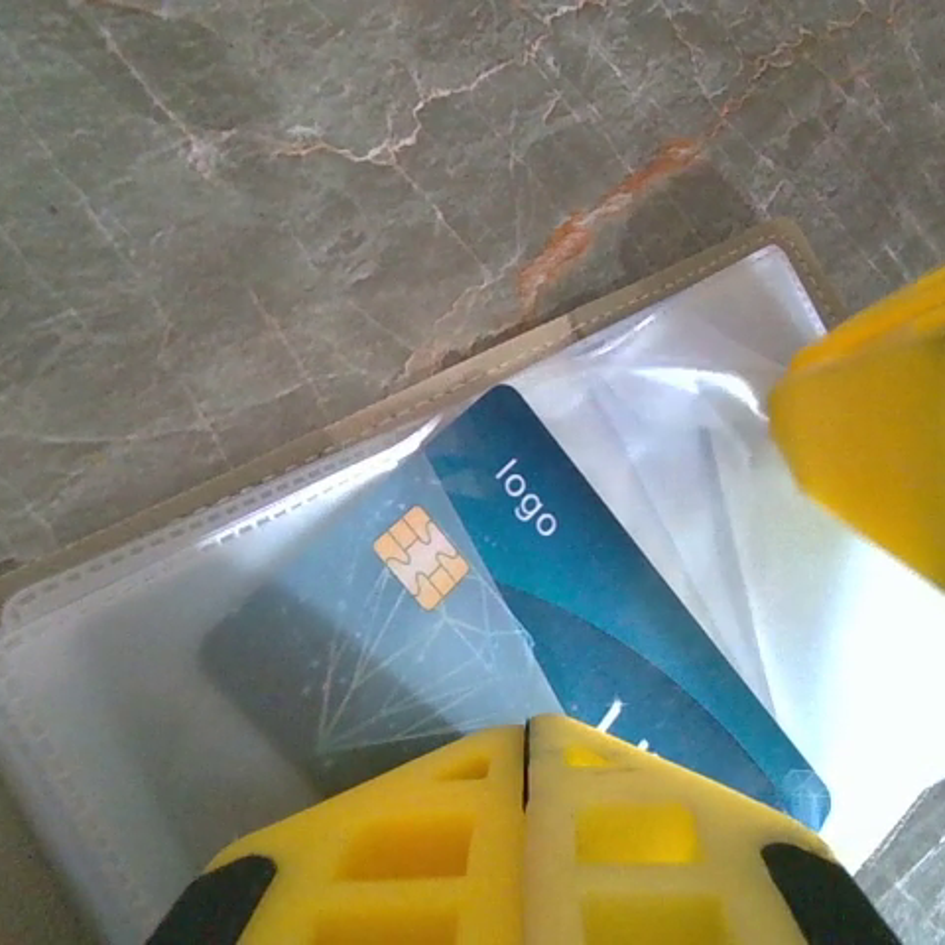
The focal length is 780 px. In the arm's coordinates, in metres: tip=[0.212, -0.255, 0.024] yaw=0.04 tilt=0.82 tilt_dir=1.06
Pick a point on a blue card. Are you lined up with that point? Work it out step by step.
Blue card: at (581, 569)
Going straight down, the gripper lands at: (485, 747)
Offset right in the image ≈ 0.008 m
Offset up in the image ≈ 0.024 m
Image right, in the arm's axes = (cos(yaw), sin(yaw)) = (cos(0.04), sin(0.04)) = (0.999, 0.040)
Image up, in the arm's axes = (-sin(yaw), cos(yaw)) = (-0.040, 0.999)
Move = offset right × image right + offset up × image up = 0.008 × (0.999, 0.040) + 0.024 × (-0.040, 0.999) = (0.007, 0.024) m
Target = tip + move = (0.212, -0.255) + (0.007, 0.024) = (0.219, -0.231) m
Length of the move = √(0.007² + 0.024²) = 0.025 m
Lined up (within 0.02 m)? 0.025 ≥ 0.02, so no
